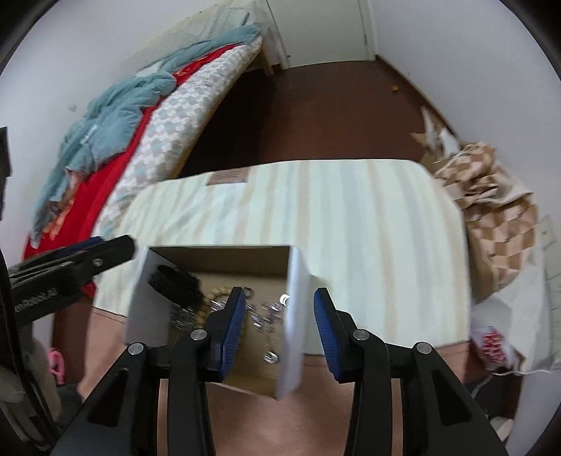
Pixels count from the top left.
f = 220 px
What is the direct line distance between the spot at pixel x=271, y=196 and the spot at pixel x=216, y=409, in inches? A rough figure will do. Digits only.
11
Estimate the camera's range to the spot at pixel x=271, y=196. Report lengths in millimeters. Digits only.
293
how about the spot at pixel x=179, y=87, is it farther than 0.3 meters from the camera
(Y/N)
Y
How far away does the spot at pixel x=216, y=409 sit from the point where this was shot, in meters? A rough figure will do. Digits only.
0.18
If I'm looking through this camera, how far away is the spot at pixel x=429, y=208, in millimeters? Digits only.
215
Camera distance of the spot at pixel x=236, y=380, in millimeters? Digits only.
164
